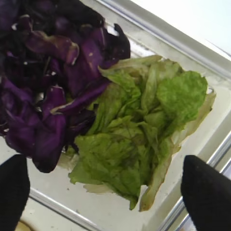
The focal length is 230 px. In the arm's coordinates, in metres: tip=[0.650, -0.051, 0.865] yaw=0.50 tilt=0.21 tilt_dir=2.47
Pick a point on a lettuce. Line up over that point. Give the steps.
Lettuce: pixel (138, 130)
Spot straight below the gripper: (110, 144)
Error right in the image: about 0.019 m
Error up in the image: about 0.009 m
Image right, in the arm's axes = (cos(yaw), sin(yaw)) = (cos(0.50), sin(0.50)) = (0.878, 0.479)
Image up, in the arm's axes = (-sin(yaw), cos(yaw)) = (-0.479, 0.878)
Move = error right * image right + error up * image up = 0.019 * (0.878, 0.479) + 0.009 * (-0.479, 0.878) = (0.012, 0.017) m
New position = tip + move = (0.650, -0.051) + (0.012, 0.017) = (0.662, -0.034) m
Length of the move = sqrt(0.012^2 + 0.017^2) = 0.021 m
Already lined up (within 0.02 m)? 0.021 >= 0.02, so no
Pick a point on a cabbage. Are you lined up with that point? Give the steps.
Cabbage: pixel (32, 81)
Spot straight below the gripper: (110, 144)
Error right in the image: about -0.056 m
Error up in the image: about 0.042 m
Image right, in the arm's axes = (cos(yaw), sin(yaw)) = (cos(0.50), sin(0.50)) = (0.878, 0.479)
Image up, in the arm's axes = (-sin(yaw), cos(yaw)) = (-0.479, 0.878)
Move = error right * image right + error up * image up = -0.056 * (0.878, 0.479) + 0.042 * (-0.479, 0.878) = (-0.069, 0.010) m
New position = tip + move = (0.650, -0.051) + (-0.069, 0.010) = (0.581, -0.041) m
Length of the move = sqrt((-0.069)^2 + 0.010^2) = 0.070 m
Lined up (within 0.02 m)? 0.070 >= 0.02, so no
